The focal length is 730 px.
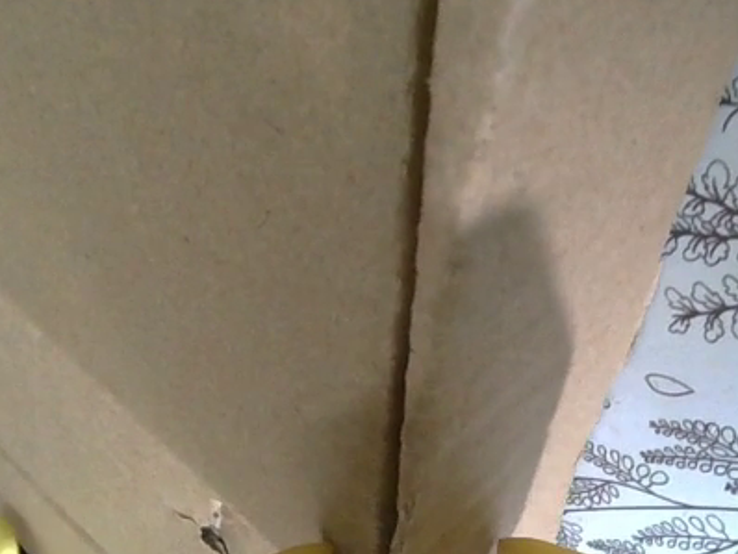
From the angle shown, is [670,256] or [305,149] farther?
[670,256]

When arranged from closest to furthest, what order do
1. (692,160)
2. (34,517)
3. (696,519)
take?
(692,160), (696,519), (34,517)

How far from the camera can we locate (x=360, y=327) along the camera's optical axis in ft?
0.22

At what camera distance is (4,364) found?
16.1 centimetres

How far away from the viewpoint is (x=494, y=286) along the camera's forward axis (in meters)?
0.07

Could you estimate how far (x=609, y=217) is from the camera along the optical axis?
77 millimetres

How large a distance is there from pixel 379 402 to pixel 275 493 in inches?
1.30

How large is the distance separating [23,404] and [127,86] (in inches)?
4.50

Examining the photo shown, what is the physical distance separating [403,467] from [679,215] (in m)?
0.05

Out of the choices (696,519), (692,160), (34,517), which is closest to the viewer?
(692,160)

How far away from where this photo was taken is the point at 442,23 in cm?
4.9

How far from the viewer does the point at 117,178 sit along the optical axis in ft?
0.29

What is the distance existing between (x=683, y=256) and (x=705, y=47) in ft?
0.10

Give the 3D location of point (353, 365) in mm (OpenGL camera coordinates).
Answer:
(-1, -9, -71)

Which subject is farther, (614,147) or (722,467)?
(722,467)

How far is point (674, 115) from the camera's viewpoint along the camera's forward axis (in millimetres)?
76

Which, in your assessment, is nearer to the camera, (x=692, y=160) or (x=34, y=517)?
(x=692, y=160)

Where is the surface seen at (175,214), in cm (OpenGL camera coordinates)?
(-2.2, 0.7, -8.3)

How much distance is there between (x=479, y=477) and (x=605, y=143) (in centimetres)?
4.2

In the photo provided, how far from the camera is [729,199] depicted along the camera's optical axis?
0.290 ft

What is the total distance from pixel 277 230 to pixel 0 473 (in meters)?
0.19

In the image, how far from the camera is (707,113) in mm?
83

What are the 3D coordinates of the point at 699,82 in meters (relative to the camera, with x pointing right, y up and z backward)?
(0.036, 0.021, -0.078)
